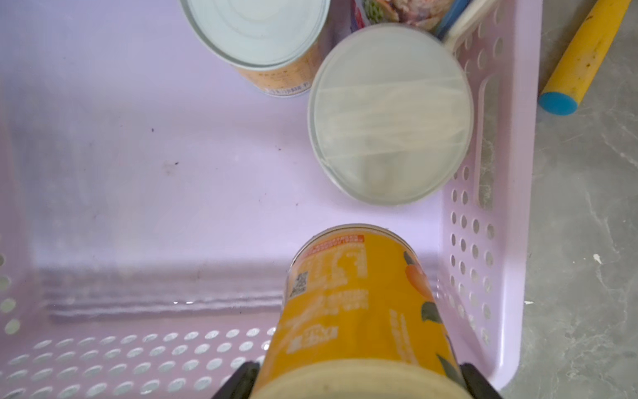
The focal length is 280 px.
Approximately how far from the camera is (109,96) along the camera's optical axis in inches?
8.84

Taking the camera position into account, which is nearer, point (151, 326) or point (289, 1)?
point (289, 1)

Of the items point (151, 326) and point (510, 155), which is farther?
point (151, 326)

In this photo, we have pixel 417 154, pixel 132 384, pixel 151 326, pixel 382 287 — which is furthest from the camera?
pixel 151 326

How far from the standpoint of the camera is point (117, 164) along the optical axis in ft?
0.752

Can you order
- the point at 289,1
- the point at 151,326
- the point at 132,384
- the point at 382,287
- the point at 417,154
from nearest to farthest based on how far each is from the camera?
the point at 382,287, the point at 417,154, the point at 289,1, the point at 132,384, the point at 151,326

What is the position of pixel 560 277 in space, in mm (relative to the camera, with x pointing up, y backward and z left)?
(-63, -217, -210)

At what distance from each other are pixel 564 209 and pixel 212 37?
0.278m

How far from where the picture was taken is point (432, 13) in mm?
119

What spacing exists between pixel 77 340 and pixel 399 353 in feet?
0.856

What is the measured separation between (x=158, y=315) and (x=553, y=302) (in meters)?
0.335

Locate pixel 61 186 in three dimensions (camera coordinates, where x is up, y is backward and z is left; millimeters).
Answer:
(8, -234, 189)

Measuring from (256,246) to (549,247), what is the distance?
0.802 ft

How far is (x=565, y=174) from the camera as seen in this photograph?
0.685 ft

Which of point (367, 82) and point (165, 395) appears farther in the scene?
point (165, 395)

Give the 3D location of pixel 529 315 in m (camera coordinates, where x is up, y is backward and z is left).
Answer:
(-0.095, -0.222, -0.186)

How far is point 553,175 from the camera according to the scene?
210 mm

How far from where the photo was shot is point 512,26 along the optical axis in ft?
0.425

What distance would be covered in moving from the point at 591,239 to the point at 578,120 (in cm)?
9.5

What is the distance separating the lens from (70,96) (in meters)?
0.226

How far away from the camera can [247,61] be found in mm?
158

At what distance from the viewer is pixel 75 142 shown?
9.04 inches

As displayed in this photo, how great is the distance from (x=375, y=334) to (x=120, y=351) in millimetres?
213
